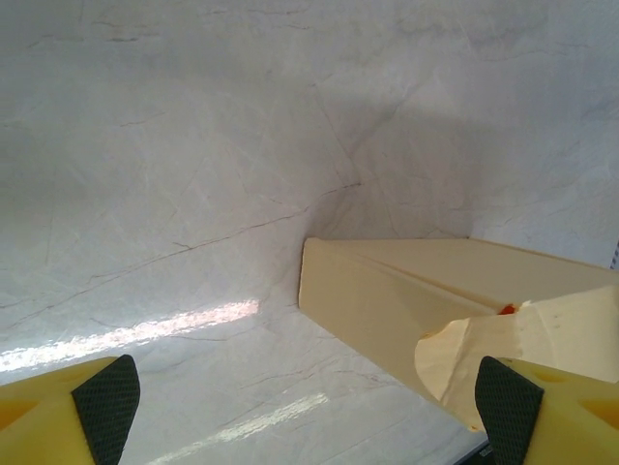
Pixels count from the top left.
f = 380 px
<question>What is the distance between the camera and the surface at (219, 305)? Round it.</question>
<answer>0.18 meters.</answer>
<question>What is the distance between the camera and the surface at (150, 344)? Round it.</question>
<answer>0.16 meters.</answer>
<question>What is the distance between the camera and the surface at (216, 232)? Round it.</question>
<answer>0.17 meters.</answer>
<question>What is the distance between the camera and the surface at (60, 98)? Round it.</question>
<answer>0.12 meters.</answer>
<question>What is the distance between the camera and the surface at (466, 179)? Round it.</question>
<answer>0.26 meters.</answer>
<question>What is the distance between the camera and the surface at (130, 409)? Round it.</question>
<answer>0.09 meters.</answer>
